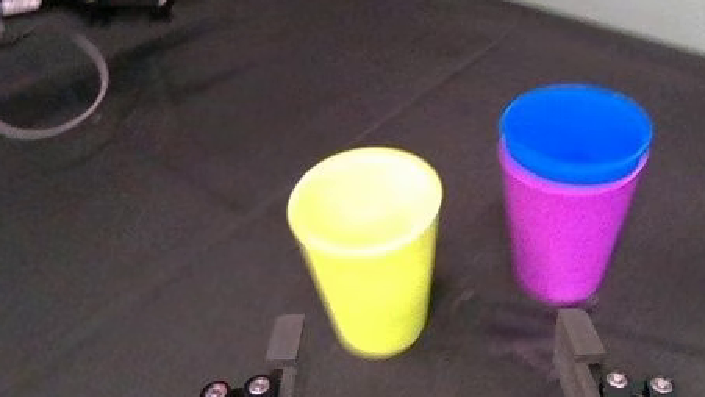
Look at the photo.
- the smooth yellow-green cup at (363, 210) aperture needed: 5.7 cm
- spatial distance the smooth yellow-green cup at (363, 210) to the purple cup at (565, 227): 9.2 cm
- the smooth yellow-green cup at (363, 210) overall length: 9.8 cm
